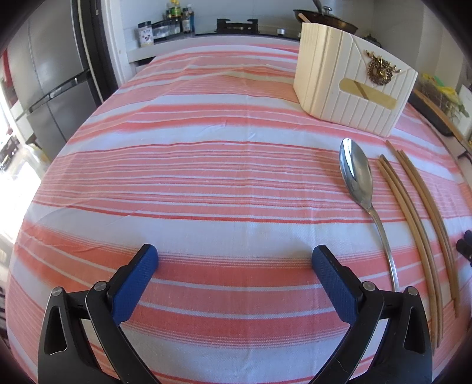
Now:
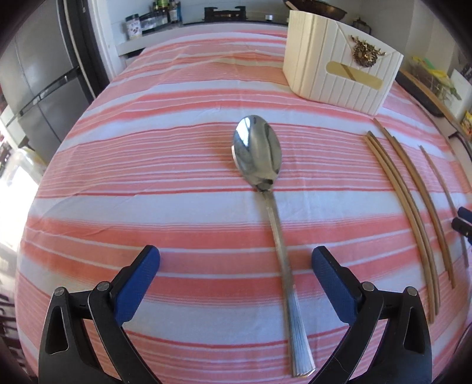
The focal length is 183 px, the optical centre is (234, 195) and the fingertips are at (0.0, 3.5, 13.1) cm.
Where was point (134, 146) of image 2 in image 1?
[132, 161]
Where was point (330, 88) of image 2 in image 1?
[343, 107]
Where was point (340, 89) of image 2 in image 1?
[353, 108]
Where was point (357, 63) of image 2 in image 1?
[372, 81]
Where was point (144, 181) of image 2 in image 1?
[139, 201]
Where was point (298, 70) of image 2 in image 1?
[310, 86]
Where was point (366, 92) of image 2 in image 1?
[379, 112]
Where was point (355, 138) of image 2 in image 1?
[367, 163]
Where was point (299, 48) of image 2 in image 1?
[312, 63]
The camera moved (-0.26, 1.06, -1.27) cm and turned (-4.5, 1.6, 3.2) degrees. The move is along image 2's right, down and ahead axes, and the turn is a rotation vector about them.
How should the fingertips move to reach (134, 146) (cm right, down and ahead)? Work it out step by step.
In image 1: (132, 161)
Lens distortion: too large to triangulate
Depth ≈ 16.2 cm
Right of the camera ≈ -10.3 cm
Down from the camera ≈ -5.0 cm
From the fingertips = (right, down, depth) - fingertips = (-10.3, -5.0, 16.2) - (0.0, 3.5, 13.1) = (-10.3, -8.5, 3.1) cm
If I closed now, would that point be between the fingertips? no
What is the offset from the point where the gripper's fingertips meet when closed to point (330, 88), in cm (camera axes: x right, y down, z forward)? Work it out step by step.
In image 1: (343, 107)
Lens distortion: too large to triangulate
Depth ≈ 18.7 cm
Right of the camera ≈ 12.7 cm
Down from the camera ≈ -14.1 cm
From the fingertips = (right, down, depth) - fingertips = (12.7, -14.1, 18.7) - (0.0, 3.5, 13.1) = (12.7, -17.6, 5.6) cm
If I closed now, would that point be between the fingertips? no
